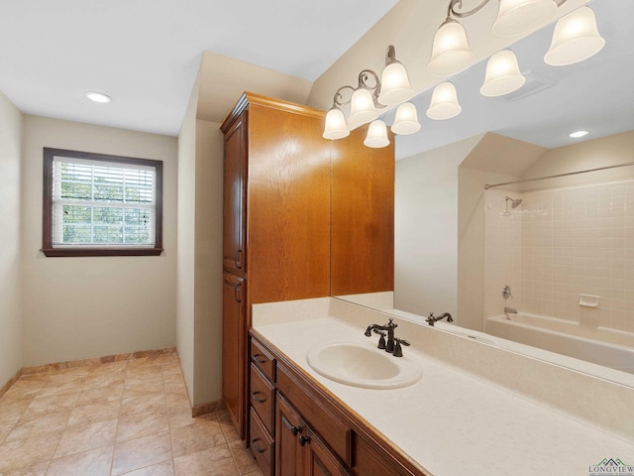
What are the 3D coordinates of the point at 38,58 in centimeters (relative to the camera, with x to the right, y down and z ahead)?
(-184, -119, 193)

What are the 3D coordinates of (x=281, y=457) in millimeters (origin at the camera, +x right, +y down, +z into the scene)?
(-156, 975, 1303)

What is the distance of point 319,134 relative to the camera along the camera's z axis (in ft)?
6.46

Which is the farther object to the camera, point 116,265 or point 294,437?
point 116,265

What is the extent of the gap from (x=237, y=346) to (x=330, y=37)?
196 centimetres

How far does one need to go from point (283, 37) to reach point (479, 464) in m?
2.06

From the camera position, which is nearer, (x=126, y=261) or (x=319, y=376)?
(x=319, y=376)

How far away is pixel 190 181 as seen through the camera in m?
2.42

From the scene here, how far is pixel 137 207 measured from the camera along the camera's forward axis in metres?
3.30

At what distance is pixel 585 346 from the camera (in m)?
0.86

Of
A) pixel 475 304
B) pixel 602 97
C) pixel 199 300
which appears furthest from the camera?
pixel 199 300

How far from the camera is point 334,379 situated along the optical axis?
3.43 ft

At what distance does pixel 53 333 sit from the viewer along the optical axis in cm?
295

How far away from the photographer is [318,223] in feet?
6.38

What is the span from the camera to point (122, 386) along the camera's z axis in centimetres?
267

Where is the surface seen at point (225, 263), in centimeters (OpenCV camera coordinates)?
(-69, 19, 222)

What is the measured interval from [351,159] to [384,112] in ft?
1.23

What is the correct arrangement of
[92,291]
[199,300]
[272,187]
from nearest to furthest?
[272,187]
[199,300]
[92,291]

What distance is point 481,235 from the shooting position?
3.77 ft

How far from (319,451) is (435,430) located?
0.46m

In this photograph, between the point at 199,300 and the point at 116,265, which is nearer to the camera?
the point at 199,300

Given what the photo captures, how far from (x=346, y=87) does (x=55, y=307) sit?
11.3 ft

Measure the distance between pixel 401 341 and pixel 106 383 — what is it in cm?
286
